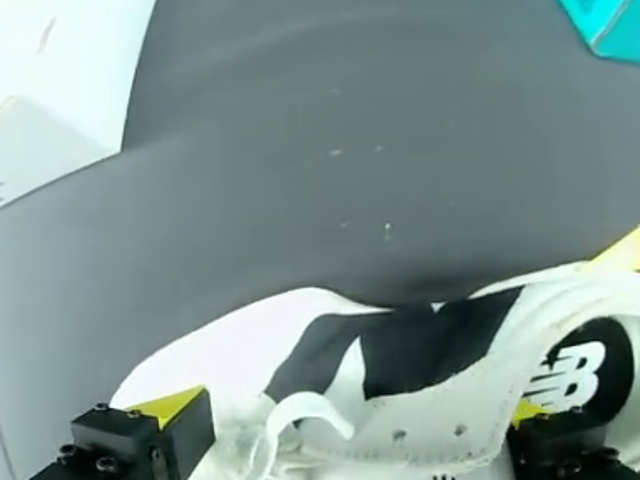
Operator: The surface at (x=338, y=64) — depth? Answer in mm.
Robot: 203 millimetres
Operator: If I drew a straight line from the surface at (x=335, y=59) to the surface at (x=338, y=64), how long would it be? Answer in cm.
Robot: 0.5 centimetres
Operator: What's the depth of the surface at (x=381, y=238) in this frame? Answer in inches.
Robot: 7.1 inches
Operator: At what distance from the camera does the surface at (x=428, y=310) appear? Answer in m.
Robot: 0.119 metres
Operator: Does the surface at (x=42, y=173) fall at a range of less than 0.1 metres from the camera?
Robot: no
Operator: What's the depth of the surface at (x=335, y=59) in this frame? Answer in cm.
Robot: 20.4 centimetres
